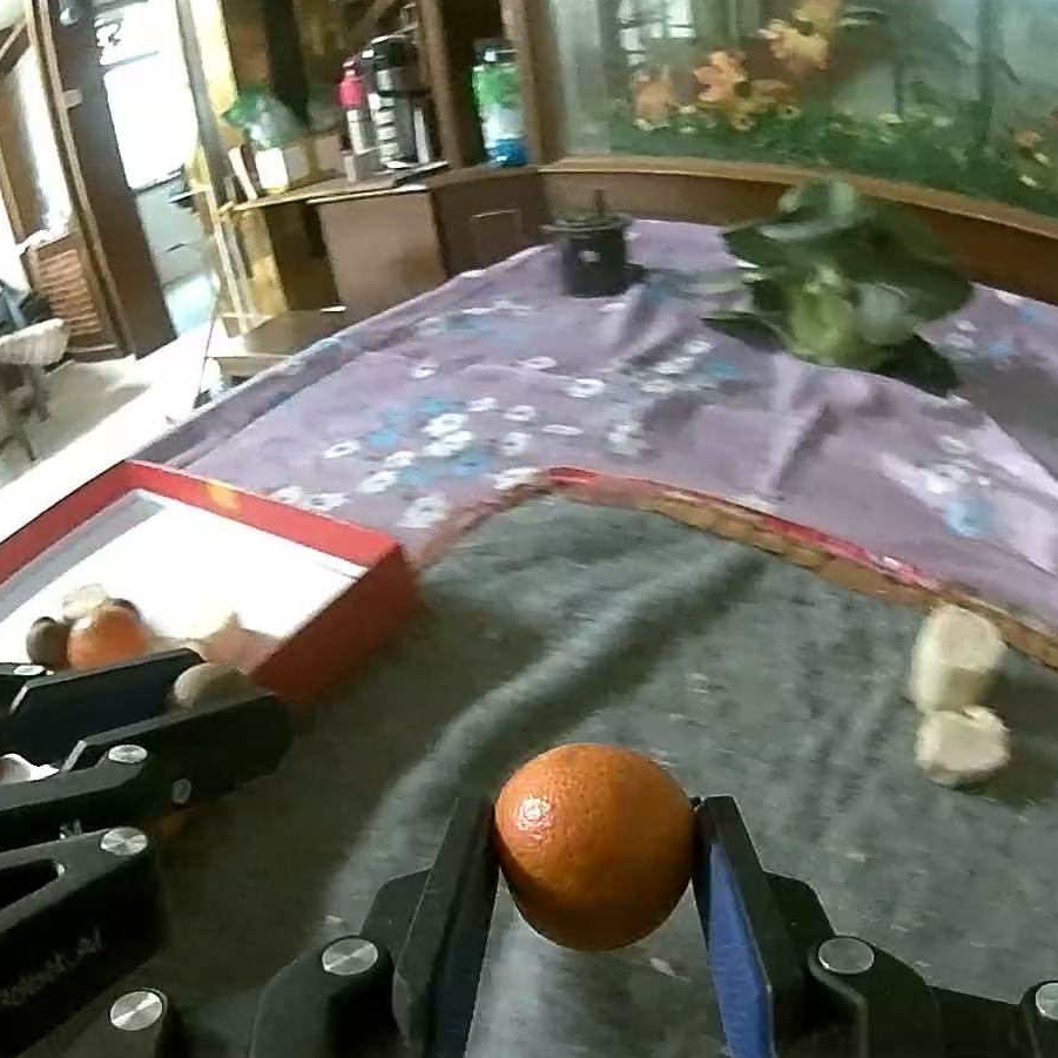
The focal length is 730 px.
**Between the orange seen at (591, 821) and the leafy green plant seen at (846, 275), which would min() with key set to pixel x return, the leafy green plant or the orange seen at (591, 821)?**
The orange.

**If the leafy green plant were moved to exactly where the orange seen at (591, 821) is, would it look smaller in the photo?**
No.

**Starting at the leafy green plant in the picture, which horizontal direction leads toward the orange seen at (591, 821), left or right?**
Left.

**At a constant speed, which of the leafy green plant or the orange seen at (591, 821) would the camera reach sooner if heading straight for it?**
The orange.

